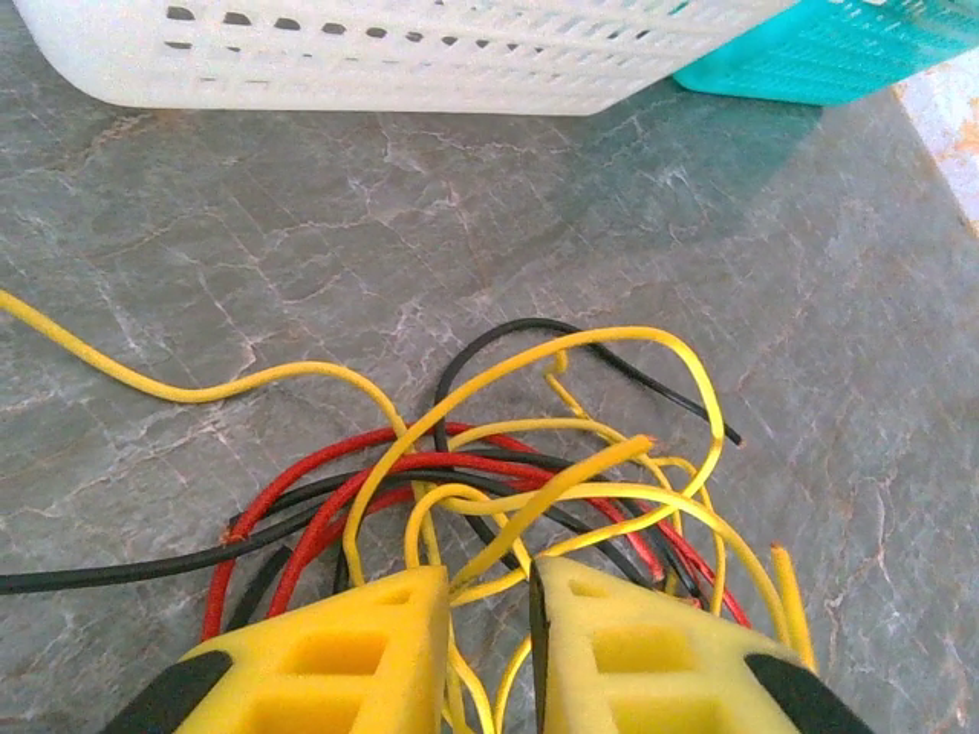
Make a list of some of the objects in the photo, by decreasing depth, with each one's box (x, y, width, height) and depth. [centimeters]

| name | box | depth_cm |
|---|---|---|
| teal plastic basket | [675, 0, 304, 106] | 28.9 |
| black wire | [465, 448, 237, 150] | 18.5 |
| red wire | [659, 521, 92, 107] | 18.4 |
| white plastic basket | [15, 0, 779, 115] | 17.9 |
| yellow wire | [494, 636, 37, 98] | 15.3 |
| yellow wire | [448, 642, 46, 92] | 13.6 |
| yellow wire | [404, 483, 128, 95] | 13.5 |
| yellow wire | [445, 618, 26, 116] | 13.3 |
| black wire | [225, 546, 67, 86] | 12.9 |
| black wire | [0, 469, 646, 127] | 11.8 |

